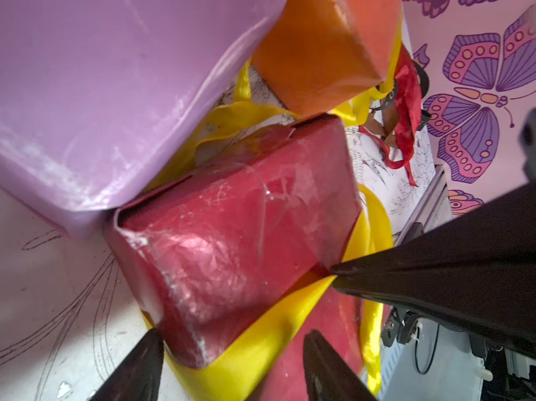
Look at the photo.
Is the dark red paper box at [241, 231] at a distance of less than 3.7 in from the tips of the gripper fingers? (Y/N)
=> Y.
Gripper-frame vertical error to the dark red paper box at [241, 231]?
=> 1.5 in up.
